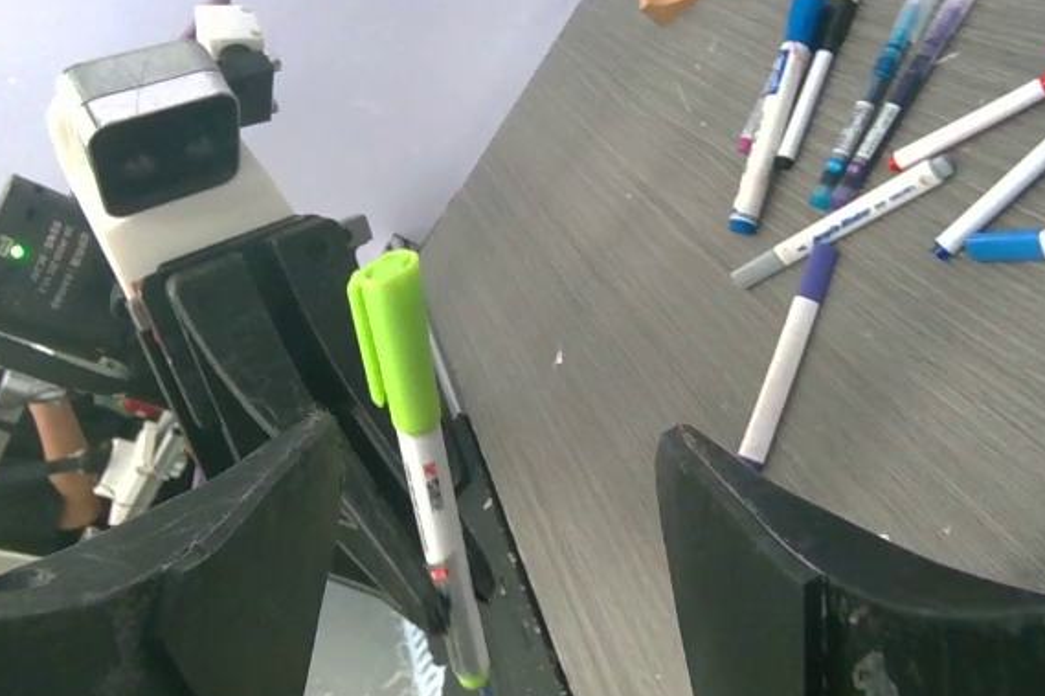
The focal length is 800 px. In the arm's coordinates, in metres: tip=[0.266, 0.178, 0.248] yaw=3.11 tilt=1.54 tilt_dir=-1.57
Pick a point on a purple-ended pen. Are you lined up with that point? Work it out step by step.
Purple-ended pen: pixel (821, 261)
Spot straight below the gripper: (1033, 664)
Offset right in the picture ≈ -0.023 m
Offset up in the picture ≈ 0.200 m
Picture right, in the arm's axes = (cos(yaw), sin(yaw)) = (cos(3.11), sin(3.11)) = (-1.000, 0.032)
Picture up, in the arm's axes = (-sin(yaw), cos(yaw)) = (-0.032, -1.000)
Move = offset right × picture right + offset up × picture up = -0.023 × (-1.000, 0.032) + 0.200 × (-0.032, -1.000) = (0.017, -0.201) m
Goal = tip + move = (0.266, 0.178) + (0.017, -0.201) = (0.283, -0.023) m
Length of the move = √(0.017² + (-0.201)²) = 0.202 m
Lined up (within 0.02 m)? 0.202 ≥ 0.02, so no
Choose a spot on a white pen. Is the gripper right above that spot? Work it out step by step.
White pen: pixel (930, 173)
Spot straight below the gripper: (1033, 664)
Offset right in the picture ≈ 0.040 m (as if seen from straight overhead; perspective puts the point's pixel left of the landing spot)
Offset up in the picture ≈ 0.206 m
Picture right, in the arm's axes = (cos(yaw), sin(yaw)) = (cos(3.11), sin(3.11)) = (-1.000, 0.032)
Picture up, in the arm's axes = (-sin(yaw), cos(yaw)) = (-0.032, -1.000)
Move = offset right × picture right + offset up × picture up = 0.040 × (-1.000, 0.032) + 0.206 × (-0.032, -1.000) = (-0.047, -0.205) m
Goal = tip + move = (0.266, 0.178) + (-0.047, -0.205) = (0.219, -0.027) m
Length of the move = √((-0.047)² + (-0.205)²) = 0.210 m
Lined up (within 0.02 m)? 0.210 ≥ 0.02, so no
